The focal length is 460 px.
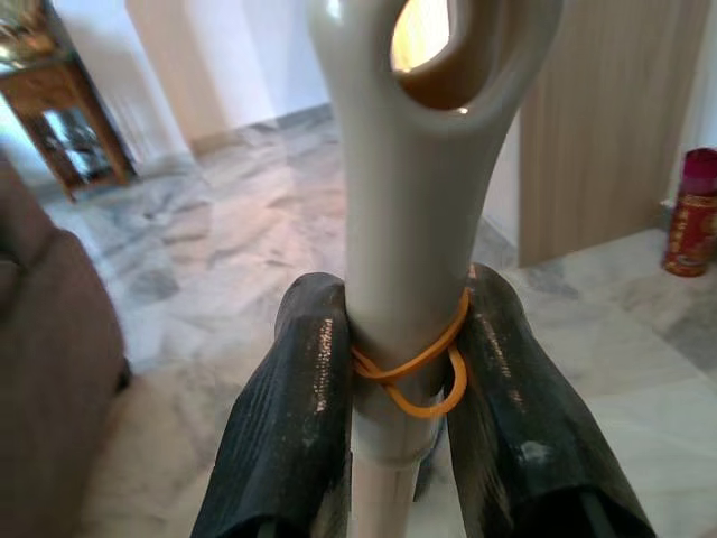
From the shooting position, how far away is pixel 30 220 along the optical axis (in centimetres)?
95.9

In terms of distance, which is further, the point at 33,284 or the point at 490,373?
the point at 33,284

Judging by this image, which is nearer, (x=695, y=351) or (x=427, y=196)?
(x=427, y=196)

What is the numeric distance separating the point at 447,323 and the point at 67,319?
1078 mm

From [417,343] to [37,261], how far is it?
1094mm

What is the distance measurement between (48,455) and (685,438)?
1196 mm

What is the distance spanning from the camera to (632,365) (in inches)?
38.72

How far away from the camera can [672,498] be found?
0.824m

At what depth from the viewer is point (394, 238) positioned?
0.066 m

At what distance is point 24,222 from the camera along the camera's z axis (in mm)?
934

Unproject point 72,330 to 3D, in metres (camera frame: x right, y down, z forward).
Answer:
(-0.601, 0.133, 0.953)

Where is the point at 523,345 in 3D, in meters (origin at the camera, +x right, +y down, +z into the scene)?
(0.023, 0.011, 0.065)

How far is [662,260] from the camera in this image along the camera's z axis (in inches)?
47.46

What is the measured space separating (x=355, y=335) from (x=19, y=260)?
3.493ft

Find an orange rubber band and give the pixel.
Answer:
(412,374)

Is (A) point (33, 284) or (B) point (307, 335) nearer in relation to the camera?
(B) point (307, 335)

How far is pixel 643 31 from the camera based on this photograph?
993mm

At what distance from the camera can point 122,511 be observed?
95.8 centimetres
